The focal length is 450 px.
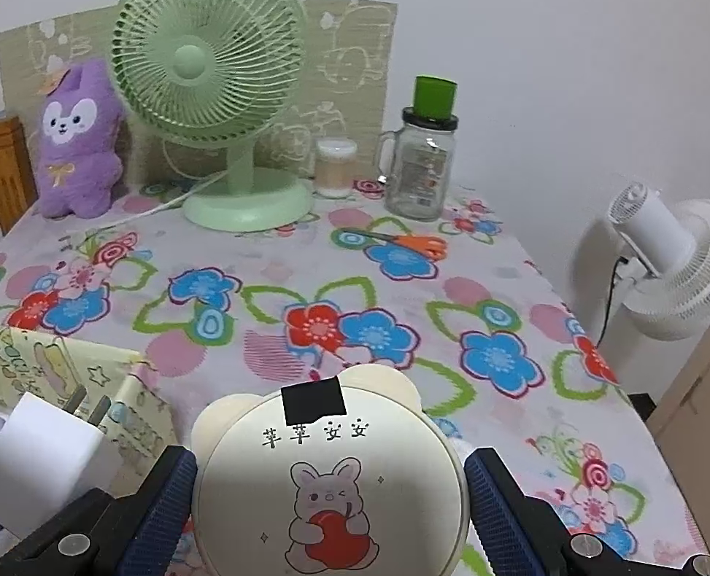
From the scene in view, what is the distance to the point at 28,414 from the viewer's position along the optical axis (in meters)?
0.116

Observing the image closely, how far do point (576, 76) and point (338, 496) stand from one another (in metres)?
0.763

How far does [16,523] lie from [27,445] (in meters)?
0.027

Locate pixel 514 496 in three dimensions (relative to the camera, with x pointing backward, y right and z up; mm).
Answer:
(-87, 36, -45)

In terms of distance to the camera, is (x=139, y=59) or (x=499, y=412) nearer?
(x=499, y=412)

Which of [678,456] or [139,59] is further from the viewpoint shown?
[678,456]

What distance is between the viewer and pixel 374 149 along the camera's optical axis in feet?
2.209

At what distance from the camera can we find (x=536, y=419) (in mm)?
329

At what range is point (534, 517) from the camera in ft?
0.259

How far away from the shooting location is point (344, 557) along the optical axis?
9.5cm

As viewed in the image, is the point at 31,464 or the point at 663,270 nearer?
the point at 31,464

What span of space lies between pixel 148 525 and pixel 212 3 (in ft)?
1.391

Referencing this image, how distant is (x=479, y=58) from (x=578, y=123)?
0.218 meters

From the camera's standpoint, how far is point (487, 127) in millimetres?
673

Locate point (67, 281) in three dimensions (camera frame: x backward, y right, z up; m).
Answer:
(-0.415, -0.309, 0.015)

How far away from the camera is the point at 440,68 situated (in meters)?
0.609

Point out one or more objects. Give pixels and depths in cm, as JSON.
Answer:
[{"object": "green lid", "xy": [434, 97], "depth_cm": 50.5}, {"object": "table", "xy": [349, 307], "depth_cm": 42.2}, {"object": "white fan", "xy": [677, 269], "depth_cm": 63.1}, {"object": "small cotton-swab tub", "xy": [335, 168], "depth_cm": 60.2}, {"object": "green fan", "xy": [217, 95], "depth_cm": 39.4}, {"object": "purple plush", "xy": [74, 153], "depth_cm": 48.9}]

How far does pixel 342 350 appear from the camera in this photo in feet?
1.221
